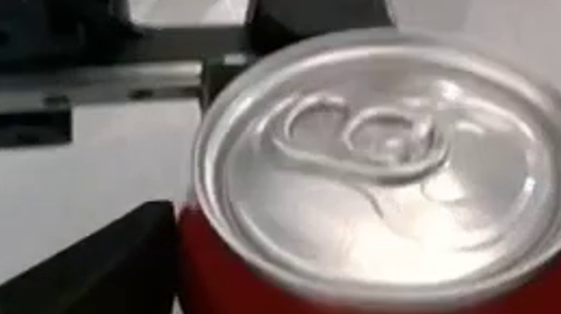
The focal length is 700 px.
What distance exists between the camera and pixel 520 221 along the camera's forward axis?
0.09 m

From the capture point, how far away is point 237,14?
0.37 metres

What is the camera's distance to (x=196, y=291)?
0.10 metres

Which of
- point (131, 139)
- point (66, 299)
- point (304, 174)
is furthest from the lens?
point (131, 139)

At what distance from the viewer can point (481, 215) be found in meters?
0.09

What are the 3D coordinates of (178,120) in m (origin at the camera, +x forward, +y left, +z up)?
(0.306, 0.043, 0.016)

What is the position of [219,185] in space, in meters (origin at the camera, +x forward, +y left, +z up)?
(0.096, 0.008, -0.004)

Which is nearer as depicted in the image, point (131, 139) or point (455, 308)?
point (455, 308)

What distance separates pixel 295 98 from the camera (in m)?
0.10

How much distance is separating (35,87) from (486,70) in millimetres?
104

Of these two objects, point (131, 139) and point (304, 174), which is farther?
point (131, 139)

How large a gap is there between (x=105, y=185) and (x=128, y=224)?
0.616 ft

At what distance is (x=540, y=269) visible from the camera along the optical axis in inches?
3.35

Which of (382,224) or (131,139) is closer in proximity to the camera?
(382,224)

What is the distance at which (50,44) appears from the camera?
0.512 feet

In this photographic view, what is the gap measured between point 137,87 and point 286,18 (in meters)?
0.04

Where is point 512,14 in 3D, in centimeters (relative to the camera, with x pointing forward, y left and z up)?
(34.4, -11.6, 7.1)

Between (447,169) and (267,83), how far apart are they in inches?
1.17

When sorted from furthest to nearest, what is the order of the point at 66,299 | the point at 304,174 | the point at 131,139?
1. the point at 131,139
2. the point at 304,174
3. the point at 66,299

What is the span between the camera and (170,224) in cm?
10.1

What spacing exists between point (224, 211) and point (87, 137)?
22.3 cm

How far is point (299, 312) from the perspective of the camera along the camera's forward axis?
0.09 m
